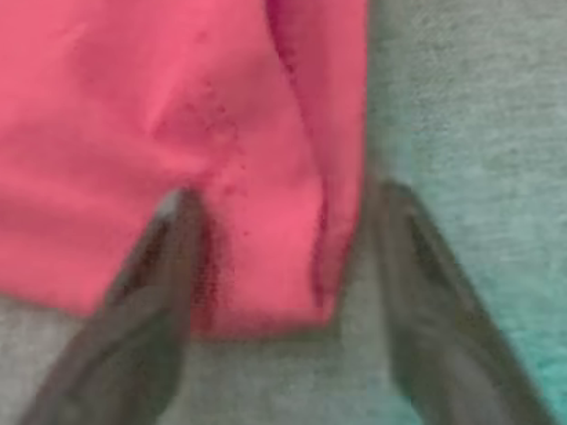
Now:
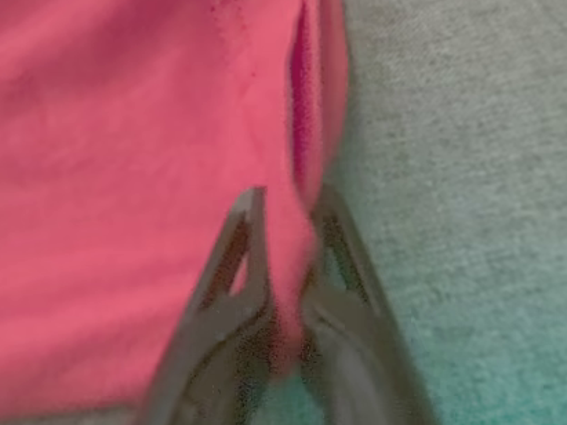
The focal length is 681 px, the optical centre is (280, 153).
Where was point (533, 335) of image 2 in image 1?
out of view
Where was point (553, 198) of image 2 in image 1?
out of view
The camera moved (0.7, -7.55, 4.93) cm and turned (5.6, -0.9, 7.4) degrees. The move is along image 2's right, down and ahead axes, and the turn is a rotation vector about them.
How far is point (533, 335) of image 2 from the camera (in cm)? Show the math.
Match in image 1: out of view, so can't triangulate
Depth by eye: about 8.9 cm
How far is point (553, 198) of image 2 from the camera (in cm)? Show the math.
Match in image 1: out of view, so can't triangulate
Depth by eye: about 10.0 cm
